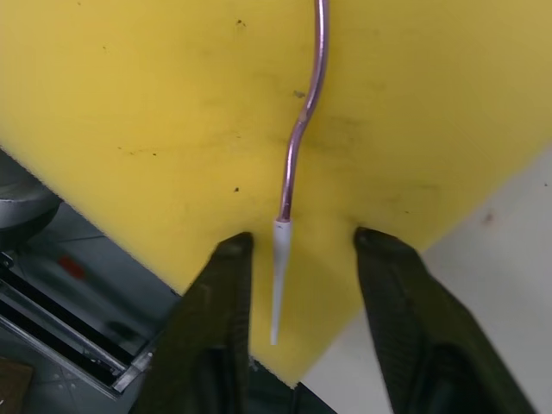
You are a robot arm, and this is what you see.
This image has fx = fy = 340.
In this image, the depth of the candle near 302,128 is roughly 9.0 cm.
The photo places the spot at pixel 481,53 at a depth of 8.3 cm.
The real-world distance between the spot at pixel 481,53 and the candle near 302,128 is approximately 4.8 cm.
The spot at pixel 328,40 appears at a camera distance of 8.3 cm.
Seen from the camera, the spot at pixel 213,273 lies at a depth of 7.4 cm.
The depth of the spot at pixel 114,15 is 8.4 cm.
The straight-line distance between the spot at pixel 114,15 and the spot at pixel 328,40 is 5.4 cm.
